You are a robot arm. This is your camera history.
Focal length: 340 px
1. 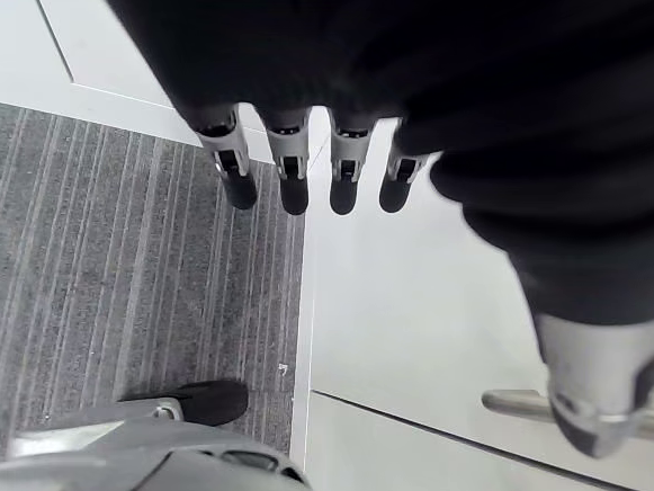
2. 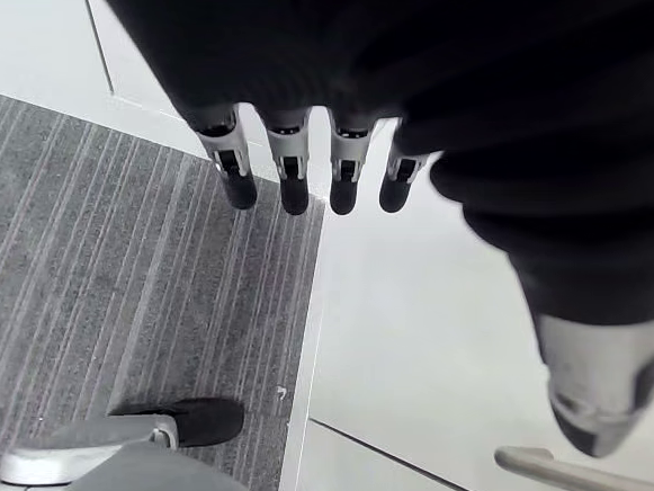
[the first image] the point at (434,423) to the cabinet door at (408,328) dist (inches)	4
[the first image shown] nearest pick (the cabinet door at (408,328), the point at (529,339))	point at (529,339)
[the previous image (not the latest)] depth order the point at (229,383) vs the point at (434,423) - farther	point at (229,383)
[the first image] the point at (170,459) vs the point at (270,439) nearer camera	point at (170,459)
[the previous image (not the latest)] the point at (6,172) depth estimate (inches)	22
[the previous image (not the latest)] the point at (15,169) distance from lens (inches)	22
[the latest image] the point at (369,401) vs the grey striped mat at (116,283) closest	point at (369,401)
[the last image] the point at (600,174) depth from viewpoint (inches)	2
